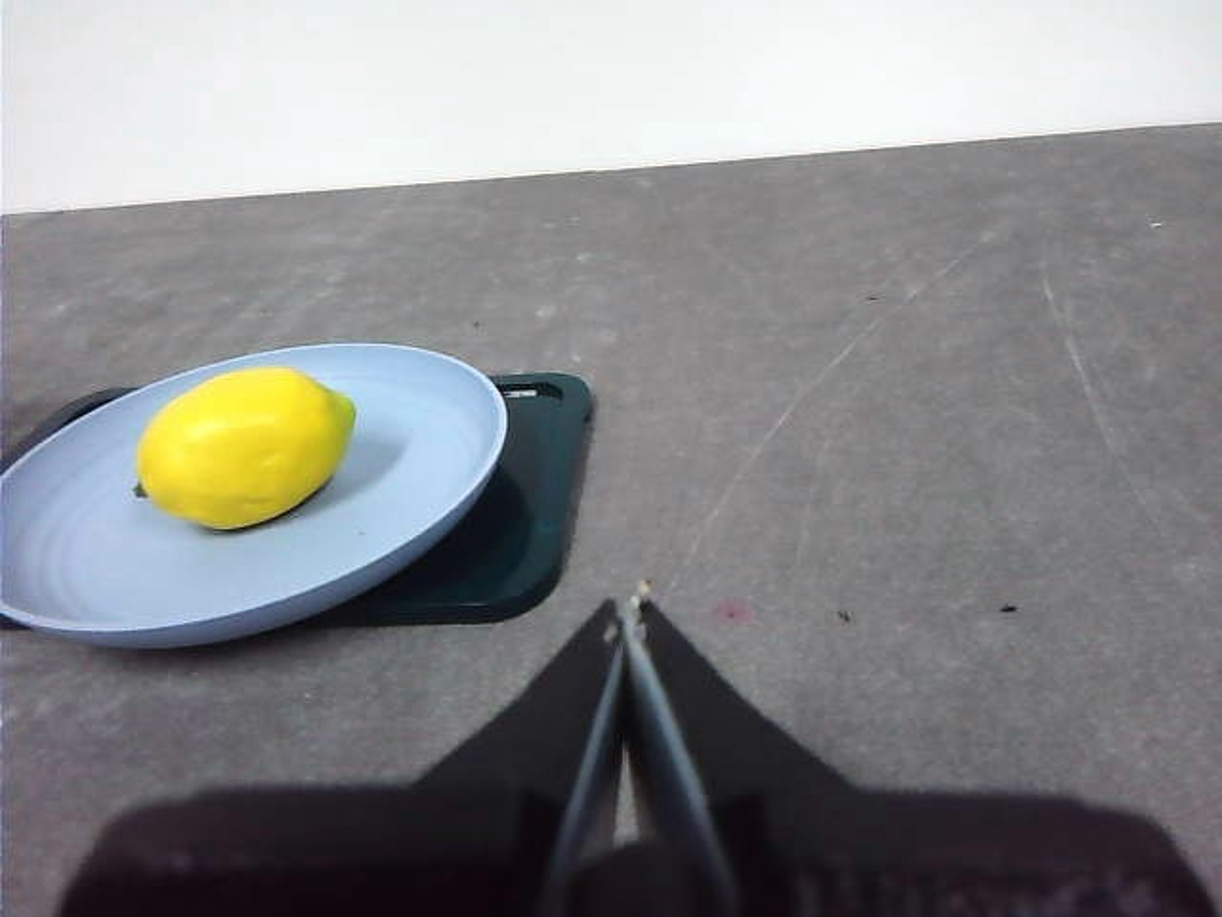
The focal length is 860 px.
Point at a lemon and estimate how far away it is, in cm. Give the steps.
Position in the image: (252, 440)
Opposite edges: (208, 379), (284, 512)
Size in pixels = sqrt((284 - 208)^2 + (512 - 379)^2) = 153 px
Actual size ≈ 5.7 cm
Depth = focal length * actual size / size in pixels = 860 * 5.7 / 153 = 32.0 cm
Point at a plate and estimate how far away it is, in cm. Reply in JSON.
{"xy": [100, 568], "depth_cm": 31.9}
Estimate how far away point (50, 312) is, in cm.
57.1
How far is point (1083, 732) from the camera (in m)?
0.24
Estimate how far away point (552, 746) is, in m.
0.09
